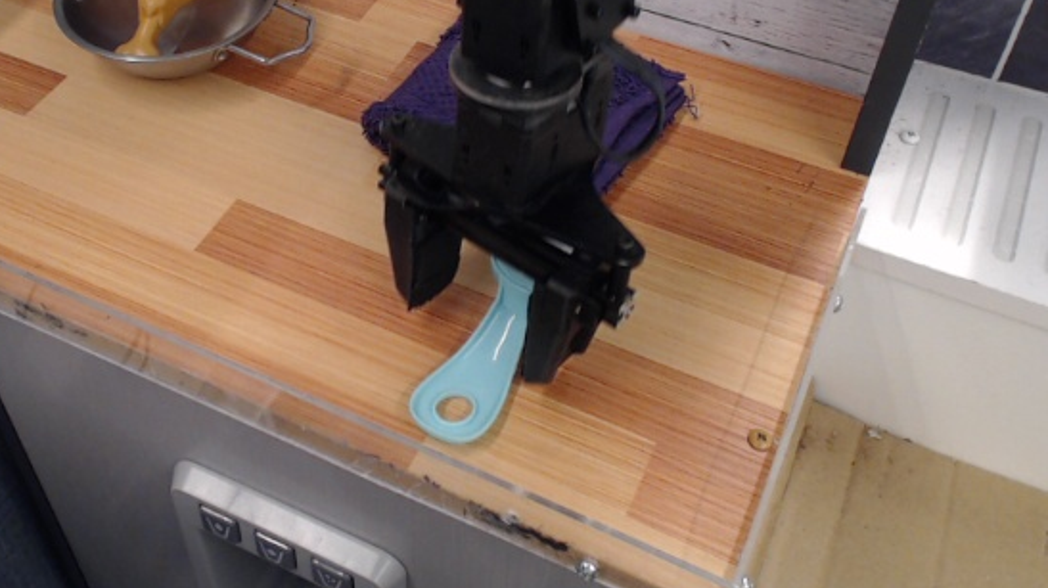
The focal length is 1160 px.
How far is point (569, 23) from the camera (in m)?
0.33
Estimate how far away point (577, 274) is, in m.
0.36
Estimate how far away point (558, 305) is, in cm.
36.1
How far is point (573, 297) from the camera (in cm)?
35.6
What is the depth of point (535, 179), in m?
0.36
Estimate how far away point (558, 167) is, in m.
0.37
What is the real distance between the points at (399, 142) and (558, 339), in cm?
8.4
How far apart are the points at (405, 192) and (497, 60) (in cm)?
7.4
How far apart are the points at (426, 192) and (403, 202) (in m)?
0.009
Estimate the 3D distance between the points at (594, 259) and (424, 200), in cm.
6.4
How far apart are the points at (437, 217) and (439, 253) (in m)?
0.02
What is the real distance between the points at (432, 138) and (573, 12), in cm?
8.8
